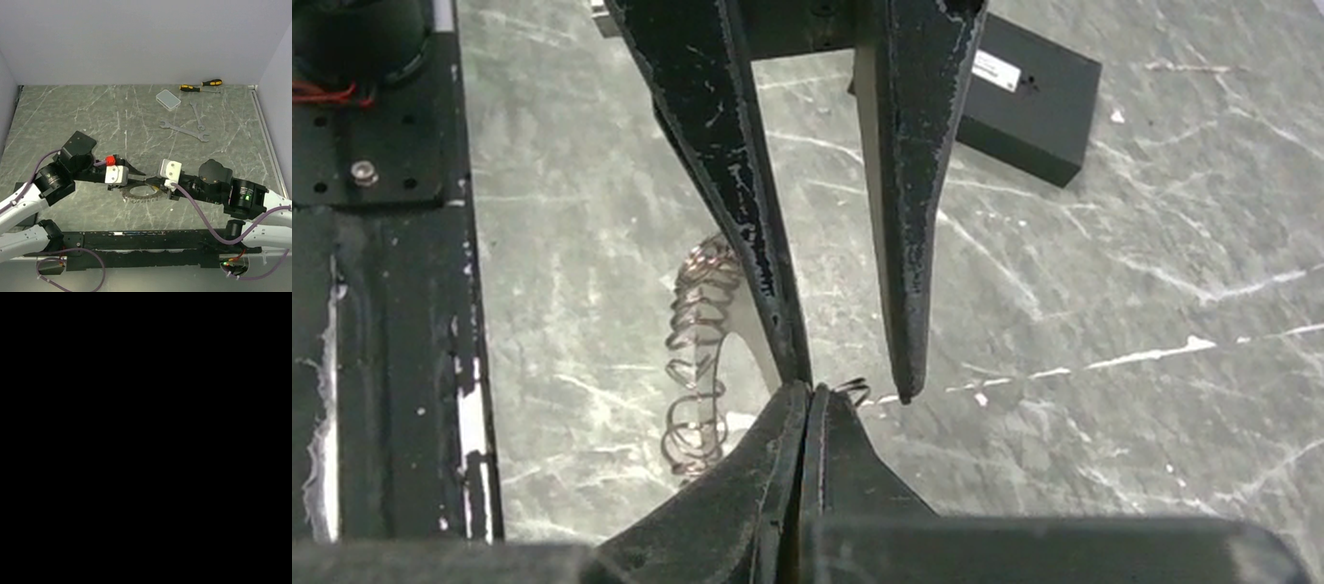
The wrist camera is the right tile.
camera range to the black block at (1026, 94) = 54.6cm.
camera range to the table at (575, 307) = 43.5cm.
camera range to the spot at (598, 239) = 45.5cm.
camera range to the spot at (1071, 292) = 51.4cm.
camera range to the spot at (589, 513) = 39.2cm.
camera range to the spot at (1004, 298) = 50.1cm.
